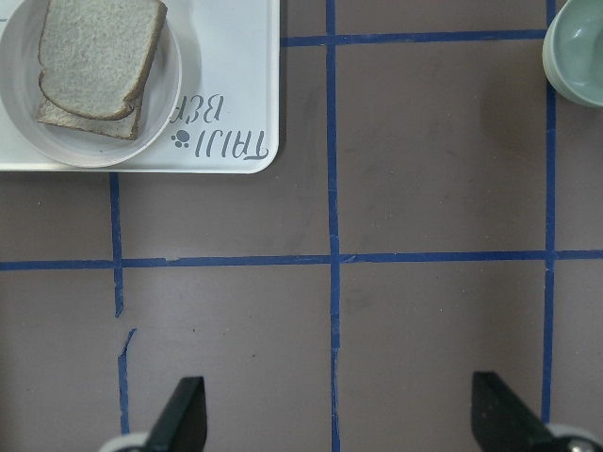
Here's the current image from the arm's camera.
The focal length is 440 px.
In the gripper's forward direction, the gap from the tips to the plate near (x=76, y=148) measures 34.2 cm.
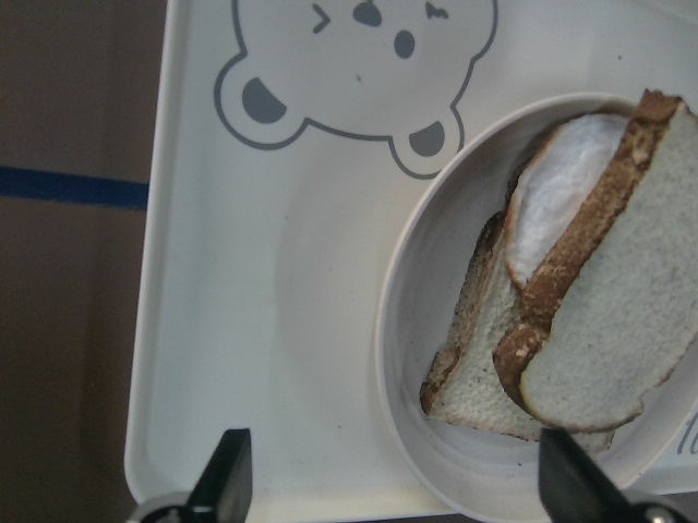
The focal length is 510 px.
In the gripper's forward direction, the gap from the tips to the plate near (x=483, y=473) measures 9.6 cm.
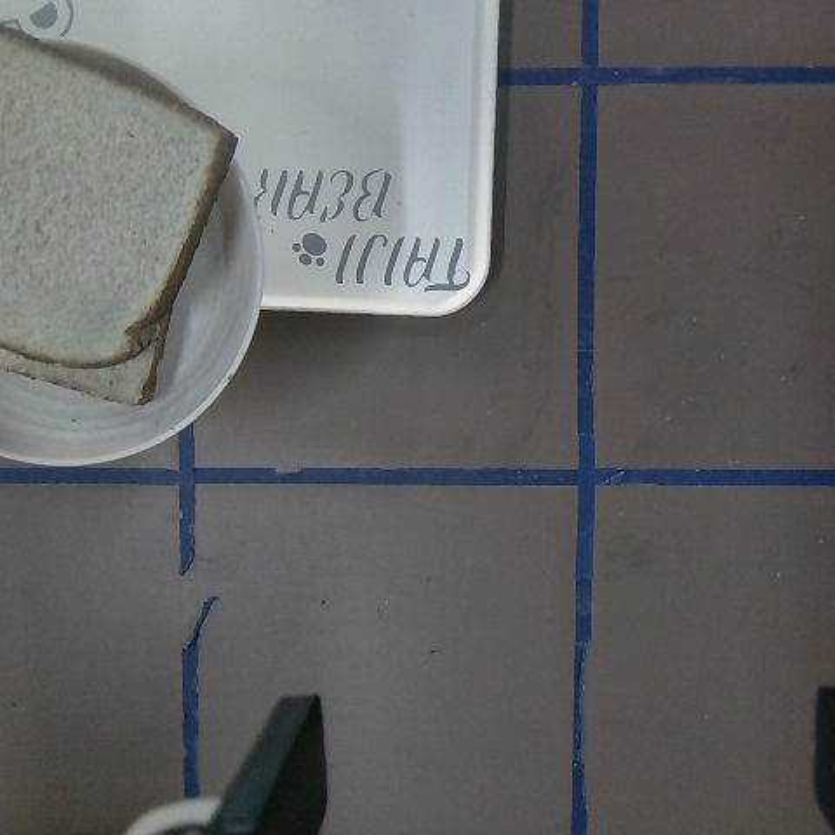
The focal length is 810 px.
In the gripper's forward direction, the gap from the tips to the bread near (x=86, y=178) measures 18.5 cm.
